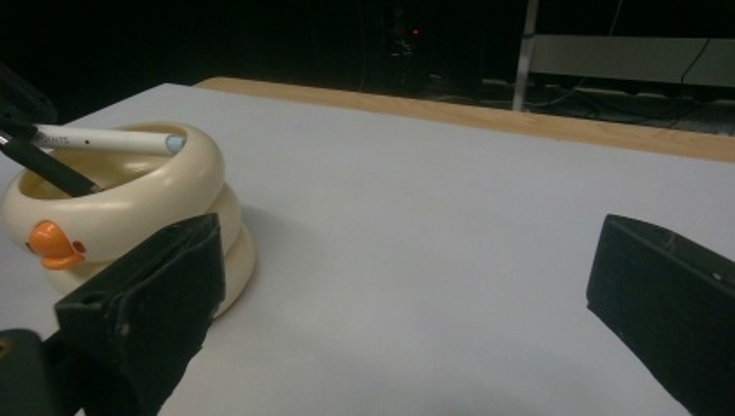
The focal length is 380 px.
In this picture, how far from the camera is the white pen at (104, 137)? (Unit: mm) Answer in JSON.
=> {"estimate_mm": 196}
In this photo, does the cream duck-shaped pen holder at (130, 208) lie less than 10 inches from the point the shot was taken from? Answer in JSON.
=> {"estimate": true}
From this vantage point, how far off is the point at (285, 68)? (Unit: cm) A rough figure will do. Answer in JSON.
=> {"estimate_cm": 147}
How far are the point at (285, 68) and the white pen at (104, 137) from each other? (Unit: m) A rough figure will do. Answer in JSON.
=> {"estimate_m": 1.39}
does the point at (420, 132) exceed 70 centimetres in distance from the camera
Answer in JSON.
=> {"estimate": false}
